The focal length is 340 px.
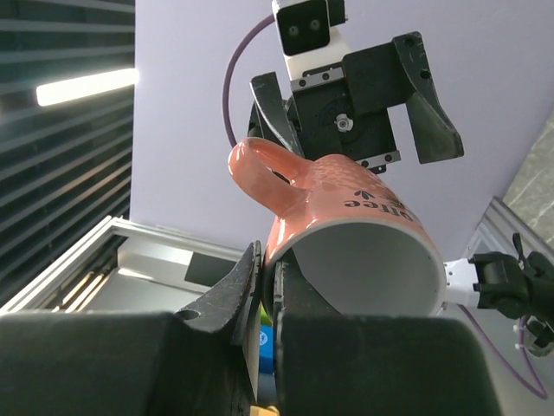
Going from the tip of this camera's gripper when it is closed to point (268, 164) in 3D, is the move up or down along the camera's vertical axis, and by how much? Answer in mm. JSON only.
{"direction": "up", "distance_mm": 38}

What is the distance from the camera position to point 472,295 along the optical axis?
521mm

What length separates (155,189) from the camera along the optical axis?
0.86m

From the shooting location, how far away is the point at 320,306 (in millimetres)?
80

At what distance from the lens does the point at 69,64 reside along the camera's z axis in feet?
6.95

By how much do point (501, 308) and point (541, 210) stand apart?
0.801ft

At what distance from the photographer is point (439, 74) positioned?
0.68m

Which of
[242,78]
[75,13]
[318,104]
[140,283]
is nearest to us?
[318,104]

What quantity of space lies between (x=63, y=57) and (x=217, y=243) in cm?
190.0

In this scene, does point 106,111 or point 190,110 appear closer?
point 190,110

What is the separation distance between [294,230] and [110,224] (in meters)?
0.89

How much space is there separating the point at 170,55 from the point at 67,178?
221.9 cm

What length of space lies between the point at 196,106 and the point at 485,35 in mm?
593

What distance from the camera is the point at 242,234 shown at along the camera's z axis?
0.89 m

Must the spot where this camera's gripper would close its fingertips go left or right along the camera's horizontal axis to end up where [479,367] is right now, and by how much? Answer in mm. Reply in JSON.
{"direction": "right", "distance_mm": 24}

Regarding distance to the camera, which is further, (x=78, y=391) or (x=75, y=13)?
(x=75, y=13)

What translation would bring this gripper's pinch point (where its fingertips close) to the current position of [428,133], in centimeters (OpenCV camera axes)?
(10.7, -6.9, 9.0)

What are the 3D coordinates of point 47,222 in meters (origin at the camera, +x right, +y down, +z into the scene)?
(-1.640, 0.110, 2.334)

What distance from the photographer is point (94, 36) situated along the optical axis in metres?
2.24

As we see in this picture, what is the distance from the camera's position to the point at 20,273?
7.374ft

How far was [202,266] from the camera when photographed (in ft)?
3.48

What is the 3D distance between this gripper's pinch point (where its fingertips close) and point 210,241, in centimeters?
78.7

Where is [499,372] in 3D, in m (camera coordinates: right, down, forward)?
(0.408, 0.314, 0.639)

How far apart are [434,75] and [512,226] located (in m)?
0.35

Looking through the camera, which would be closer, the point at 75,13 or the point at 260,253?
the point at 260,253

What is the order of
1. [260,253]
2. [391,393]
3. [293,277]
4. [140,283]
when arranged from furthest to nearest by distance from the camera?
[140,283] → [260,253] → [293,277] → [391,393]

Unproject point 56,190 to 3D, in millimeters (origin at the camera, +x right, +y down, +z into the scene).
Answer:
(-1585, -112, 2351)
